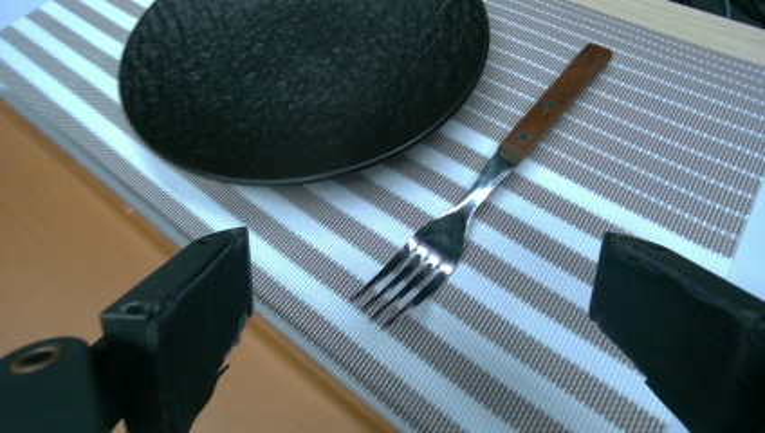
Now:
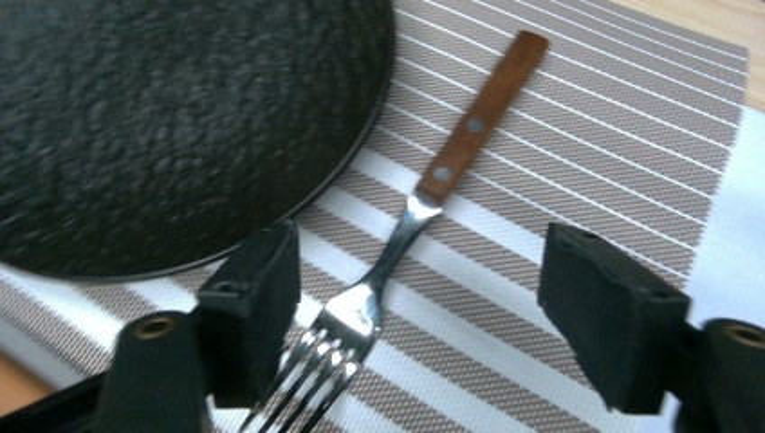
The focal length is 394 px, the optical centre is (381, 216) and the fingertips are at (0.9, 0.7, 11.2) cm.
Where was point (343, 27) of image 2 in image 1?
[445, 31]
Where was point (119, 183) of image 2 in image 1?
[263, 126]
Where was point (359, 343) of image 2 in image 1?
[444, 264]
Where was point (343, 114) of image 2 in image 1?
[444, 88]
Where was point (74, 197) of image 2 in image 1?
[229, 132]
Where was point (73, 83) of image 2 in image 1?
[234, 59]
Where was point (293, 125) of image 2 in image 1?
[401, 95]
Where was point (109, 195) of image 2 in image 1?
[254, 133]
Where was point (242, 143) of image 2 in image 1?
[359, 106]
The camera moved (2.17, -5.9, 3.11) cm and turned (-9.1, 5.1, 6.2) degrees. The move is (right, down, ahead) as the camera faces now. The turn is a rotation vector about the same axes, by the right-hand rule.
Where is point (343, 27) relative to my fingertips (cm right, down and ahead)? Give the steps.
In image 1: (445, 31)
Lens distortion: small
Without the rotation = (445, 31) rotated by (9.1, -5.1, -6.2) degrees = (388, -55)
Disparity in y = -55 - 27 = -82 px
Pixels from centre = -55 - 216 = -271 px
Depth = (focal length * move down - pixels from centre * move ahead) / disparity = (394 * (-5.9) - (-271) * 3.11) / (-82) = (-2324.6 - (-842.81)) / (-82) = -1481.79 / (-82) = 18.1 cm
Right of the camera = (x - centre x) * depth / focal length = (343 - 381) * 18.1 / 394 = -1.7 cm
Down from the camera = (y - centre y) * depth / focal length = (27 - 216) * 18.1 / 394 = -8.7 cm
Offset = (right, down, depth) - fingertips = (-1.7, -8.7, 18.1) - (0.9, 0.7, 11.2) = (-2.6, -9.4, 6.9) cm
Between the fingers? no
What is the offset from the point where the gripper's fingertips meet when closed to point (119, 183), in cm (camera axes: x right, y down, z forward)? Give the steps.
In image 1: (263, 126)
Lens distortion: small
Without the rotation = (263, 126) rotated by (9.1, -5.1, -6.2) degrees = (203, 70)
Disparity in y = 70 - 183 = -113 px
Pixels from centre = 70 - 216 = -146 px
Depth = (focal length * move down - pixels from centre * move ahead) / disparity = (394 * (-5.9) - (-146) * 3.11) / (-113) = (-2324.6 - (-454.06)) / (-113) = -1870.54 / (-113) = 16.6 cm
Right of the camera = (x - centre x) * depth / focal length = (119 - 381) * 16.6 / 394 = -11.0 cm
Down from the camera = (y - centre y) * depth / focal length = (183 - 216) * 16.6 / 394 = -1.4 cm
Offset = (right, down, depth) - fingertips = (-11.0, -1.4, 16.6) - (0.9, 0.7, 11.2) = (-11.9, -2.1, 5.4) cm
Between the fingers? no
